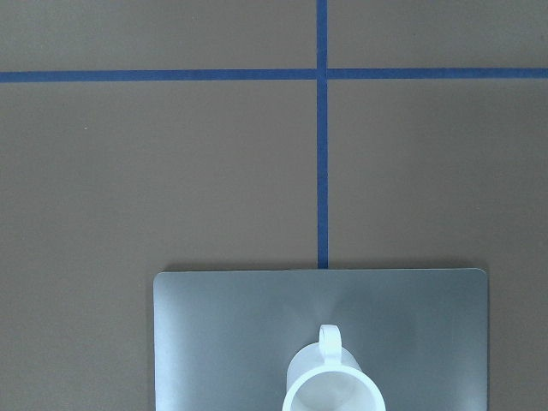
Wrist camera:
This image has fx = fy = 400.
**Depth estimate for the spot at column 130, row 276, please.**
It's roughly 377mm from the lens.

**Need depth of the spot at column 114, row 140 from the camera.**
Estimated at 374mm.

**Distance from camera to the spot at column 294, row 26: does it exceed 190mm? Yes or no?**
yes

